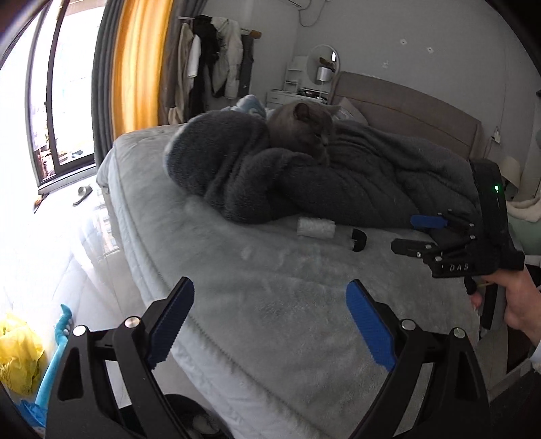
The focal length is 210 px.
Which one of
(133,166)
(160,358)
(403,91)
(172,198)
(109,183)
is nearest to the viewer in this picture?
(160,358)

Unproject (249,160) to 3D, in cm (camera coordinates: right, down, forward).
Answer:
(-3.0, -9.6, 30.8)

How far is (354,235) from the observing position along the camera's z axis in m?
0.358

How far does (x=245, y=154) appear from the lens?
327 millimetres

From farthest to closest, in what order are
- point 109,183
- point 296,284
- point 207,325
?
point 109,183, point 296,284, point 207,325

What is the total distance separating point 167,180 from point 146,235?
179 millimetres

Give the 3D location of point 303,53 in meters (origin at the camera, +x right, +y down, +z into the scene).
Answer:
(0.439, -2.167, 1.959)

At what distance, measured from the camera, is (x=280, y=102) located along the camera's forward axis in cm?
215.0

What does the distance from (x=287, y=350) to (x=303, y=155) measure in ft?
0.920

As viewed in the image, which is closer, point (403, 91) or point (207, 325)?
point (207, 325)

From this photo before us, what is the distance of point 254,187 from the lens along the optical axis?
1.004 feet

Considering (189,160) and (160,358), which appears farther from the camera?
(189,160)

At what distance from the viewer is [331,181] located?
34.7 cm

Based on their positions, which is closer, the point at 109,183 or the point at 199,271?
the point at 199,271

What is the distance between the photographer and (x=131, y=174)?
46.3cm

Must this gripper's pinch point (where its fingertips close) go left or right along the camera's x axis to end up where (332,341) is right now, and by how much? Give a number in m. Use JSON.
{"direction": "right", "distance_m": 0.066}

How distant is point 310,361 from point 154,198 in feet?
1.294

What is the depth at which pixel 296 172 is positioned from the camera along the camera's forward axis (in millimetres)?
318

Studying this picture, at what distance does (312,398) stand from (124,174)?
0.644 meters

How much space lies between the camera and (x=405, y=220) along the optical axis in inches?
15.68

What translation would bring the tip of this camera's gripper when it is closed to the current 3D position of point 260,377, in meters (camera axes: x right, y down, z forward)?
(-0.007, 0.107, 0.023)

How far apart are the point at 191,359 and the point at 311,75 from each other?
272.4cm

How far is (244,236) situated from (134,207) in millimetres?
252

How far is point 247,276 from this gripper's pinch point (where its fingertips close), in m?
0.123

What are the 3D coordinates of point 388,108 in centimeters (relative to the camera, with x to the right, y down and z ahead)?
(110.2, -106.1, 146.4)

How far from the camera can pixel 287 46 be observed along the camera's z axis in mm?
1932

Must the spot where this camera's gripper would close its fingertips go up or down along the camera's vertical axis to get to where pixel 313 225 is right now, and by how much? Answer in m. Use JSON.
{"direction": "up", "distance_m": 0.031}
